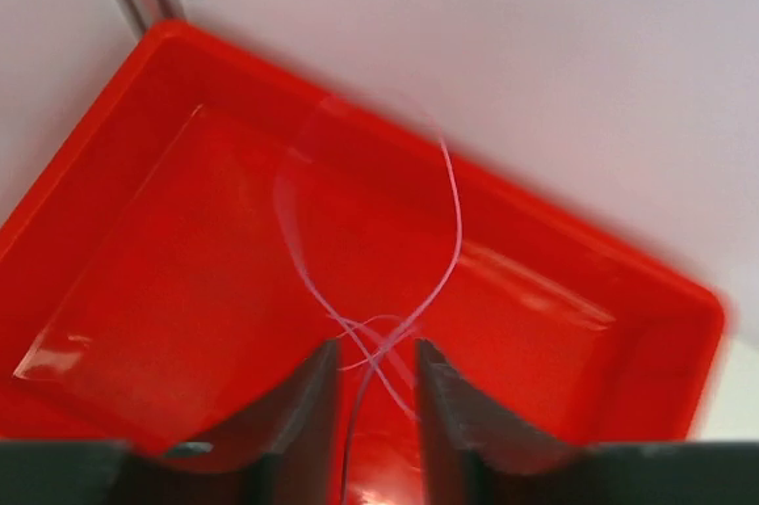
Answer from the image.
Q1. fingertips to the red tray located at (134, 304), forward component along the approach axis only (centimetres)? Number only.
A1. 14.8

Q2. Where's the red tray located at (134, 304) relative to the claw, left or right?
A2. left

